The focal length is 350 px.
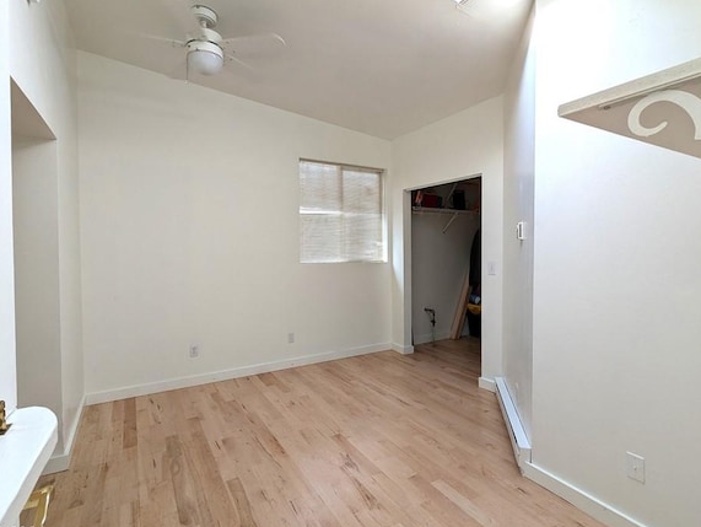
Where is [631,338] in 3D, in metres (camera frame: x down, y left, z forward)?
(0.34, -1.27, 1.55)

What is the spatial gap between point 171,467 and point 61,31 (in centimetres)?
295

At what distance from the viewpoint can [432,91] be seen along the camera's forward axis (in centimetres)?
317

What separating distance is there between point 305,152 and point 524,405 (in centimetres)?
327

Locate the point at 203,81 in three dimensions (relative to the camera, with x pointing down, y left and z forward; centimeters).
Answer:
(-174, 140, 334)

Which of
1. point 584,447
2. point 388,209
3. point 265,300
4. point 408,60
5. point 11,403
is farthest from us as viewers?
point 388,209

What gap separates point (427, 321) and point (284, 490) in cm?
344

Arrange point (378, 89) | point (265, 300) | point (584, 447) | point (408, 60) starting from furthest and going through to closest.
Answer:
point (265, 300) → point (378, 89) → point (408, 60) → point (584, 447)

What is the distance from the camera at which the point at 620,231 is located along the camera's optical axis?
61.8 inches

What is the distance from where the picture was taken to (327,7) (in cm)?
221

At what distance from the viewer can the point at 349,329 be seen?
14.5ft

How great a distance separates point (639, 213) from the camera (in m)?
1.50

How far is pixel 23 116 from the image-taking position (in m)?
1.79

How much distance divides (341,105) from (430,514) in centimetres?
349

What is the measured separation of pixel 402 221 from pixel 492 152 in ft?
4.83

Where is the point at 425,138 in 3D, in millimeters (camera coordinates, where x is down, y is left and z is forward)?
(-1464, -878, 4008)

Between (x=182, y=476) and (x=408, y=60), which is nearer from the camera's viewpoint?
(x=182, y=476)

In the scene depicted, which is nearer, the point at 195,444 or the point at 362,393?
the point at 195,444

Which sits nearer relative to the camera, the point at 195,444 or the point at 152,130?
the point at 195,444

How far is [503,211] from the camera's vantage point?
10.3ft

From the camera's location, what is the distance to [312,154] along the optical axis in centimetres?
407

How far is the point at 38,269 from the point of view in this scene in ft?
7.06

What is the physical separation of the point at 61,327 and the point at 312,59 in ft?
8.55
